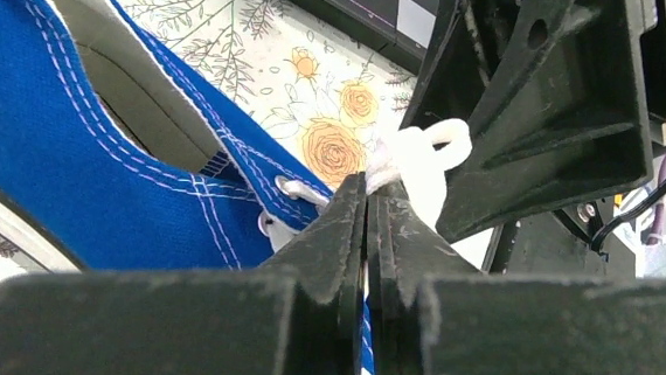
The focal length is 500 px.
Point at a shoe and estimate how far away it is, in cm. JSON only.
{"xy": [91, 147], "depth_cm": 13.9}
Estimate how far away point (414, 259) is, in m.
0.08
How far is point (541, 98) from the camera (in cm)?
15.8
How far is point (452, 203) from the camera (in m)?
0.16
